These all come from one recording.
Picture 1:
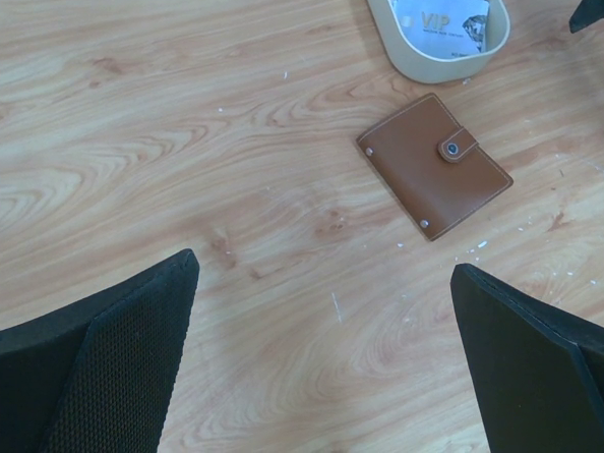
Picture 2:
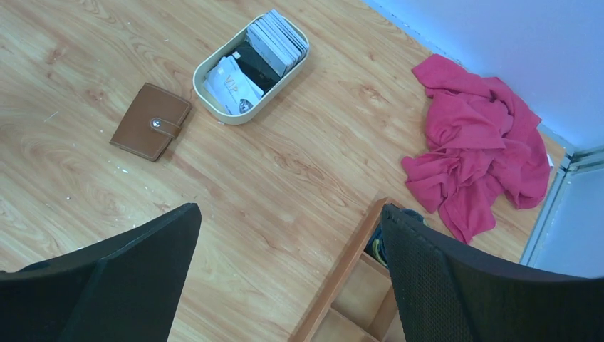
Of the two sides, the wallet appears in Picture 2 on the left.
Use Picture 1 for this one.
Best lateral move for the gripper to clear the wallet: left.
